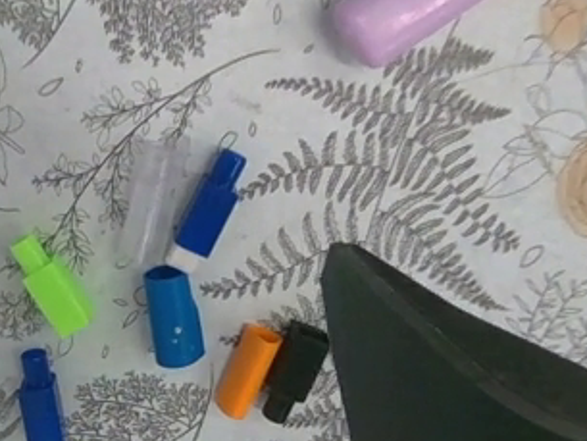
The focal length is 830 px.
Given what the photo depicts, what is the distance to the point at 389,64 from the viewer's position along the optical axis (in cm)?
27.0

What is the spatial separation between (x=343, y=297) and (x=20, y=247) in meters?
0.150

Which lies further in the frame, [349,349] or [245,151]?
[245,151]

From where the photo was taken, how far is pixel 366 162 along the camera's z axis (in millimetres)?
277

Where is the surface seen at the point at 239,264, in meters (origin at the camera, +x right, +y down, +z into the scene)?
(-0.019, 0.014, 0.280)

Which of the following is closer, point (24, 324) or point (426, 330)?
point (426, 330)

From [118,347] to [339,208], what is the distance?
3.47 inches

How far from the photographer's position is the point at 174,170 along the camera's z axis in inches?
10.34

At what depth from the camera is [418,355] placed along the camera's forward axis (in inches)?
4.22

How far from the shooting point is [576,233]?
0.296m

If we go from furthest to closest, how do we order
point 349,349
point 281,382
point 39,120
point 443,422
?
point 281,382
point 39,120
point 349,349
point 443,422

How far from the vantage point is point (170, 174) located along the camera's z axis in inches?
10.33

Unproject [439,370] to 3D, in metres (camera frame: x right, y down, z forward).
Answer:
(0.016, 0.017, 0.100)

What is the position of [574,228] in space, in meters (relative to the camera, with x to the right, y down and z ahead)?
(0.090, 0.002, 0.295)

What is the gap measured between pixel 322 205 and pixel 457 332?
174 millimetres

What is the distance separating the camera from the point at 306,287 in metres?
0.287

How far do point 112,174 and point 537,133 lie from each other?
0.454ft

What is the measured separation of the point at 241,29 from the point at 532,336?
0.144 metres

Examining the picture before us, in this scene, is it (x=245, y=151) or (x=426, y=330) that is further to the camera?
(x=245, y=151)

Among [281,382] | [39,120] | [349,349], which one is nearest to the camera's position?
[349,349]

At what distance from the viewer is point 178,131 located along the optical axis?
264 mm

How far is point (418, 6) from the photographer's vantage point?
24.8cm

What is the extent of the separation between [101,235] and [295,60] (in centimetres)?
8.5
